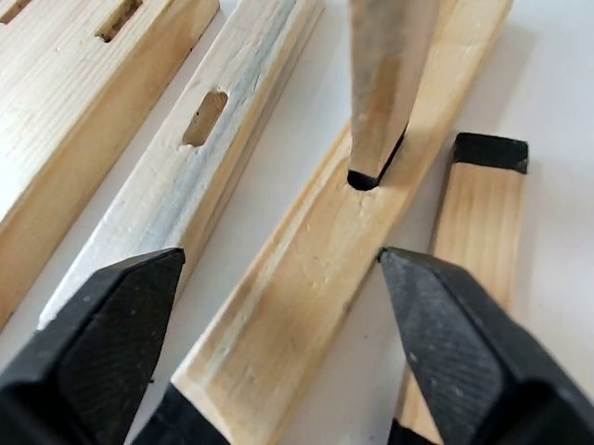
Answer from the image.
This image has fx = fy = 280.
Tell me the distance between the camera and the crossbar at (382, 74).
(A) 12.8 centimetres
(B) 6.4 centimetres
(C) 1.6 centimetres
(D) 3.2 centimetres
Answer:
(B) 6.4 centimetres
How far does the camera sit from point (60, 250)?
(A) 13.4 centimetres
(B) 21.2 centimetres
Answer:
(A) 13.4 centimetres
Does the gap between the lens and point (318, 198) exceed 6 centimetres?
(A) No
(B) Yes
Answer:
(B) Yes
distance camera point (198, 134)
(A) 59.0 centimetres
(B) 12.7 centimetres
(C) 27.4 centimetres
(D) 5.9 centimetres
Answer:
(B) 12.7 centimetres
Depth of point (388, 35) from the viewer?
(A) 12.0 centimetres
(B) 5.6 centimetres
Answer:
(B) 5.6 centimetres
